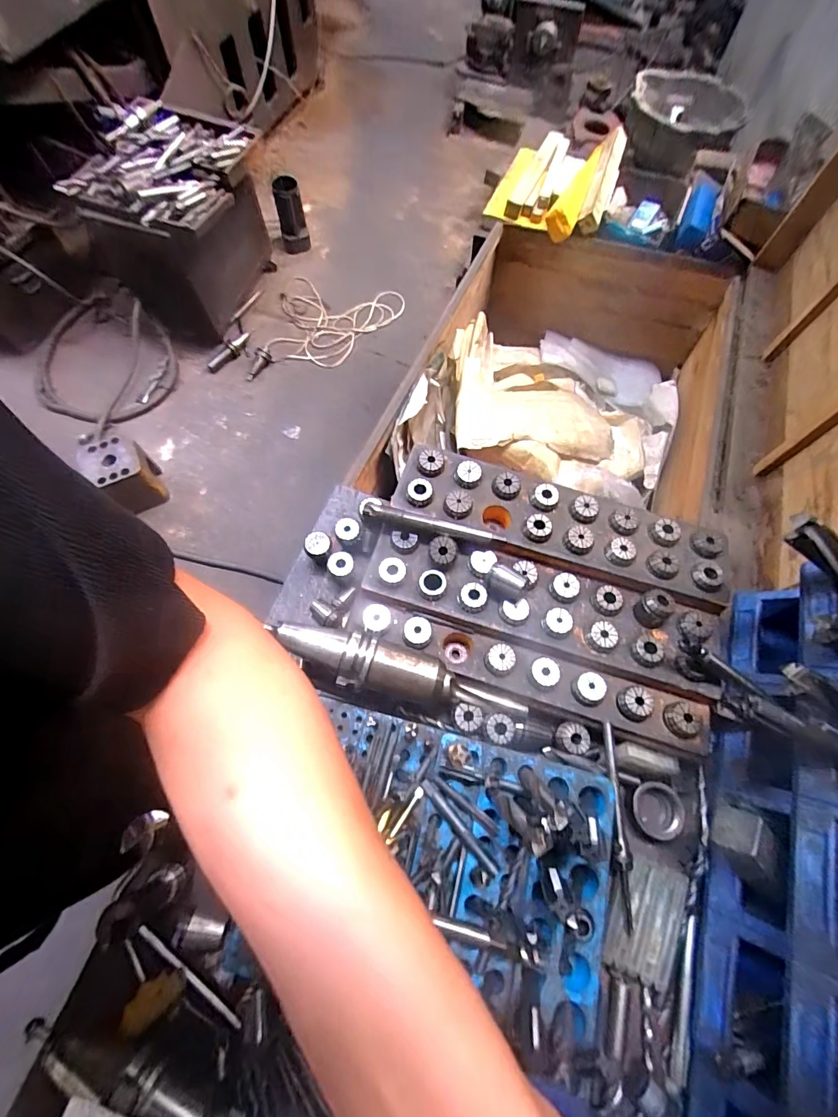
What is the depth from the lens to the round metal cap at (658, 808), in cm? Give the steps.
Opposite edges: (659, 782), (659, 843)
Real span across the view ≈ 6.0 cm
Span in pixels = 843 − 782 = 61 px
Focal length ≈ 440 px
Distance = focal length × real span / span in pixels = 440 × 6.0 / 61 = 43.3 cm
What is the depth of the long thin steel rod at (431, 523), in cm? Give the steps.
Opposite edges: (363, 501), (509, 543)
Real span across the view ≈ 16.6 cm
Span in pixels = √((509 − 363)² + (543 − 501)²) = 152 px
Distance = focal length × real span / span in pixels = 440 × 16.6 / 152 = 48.1 cm
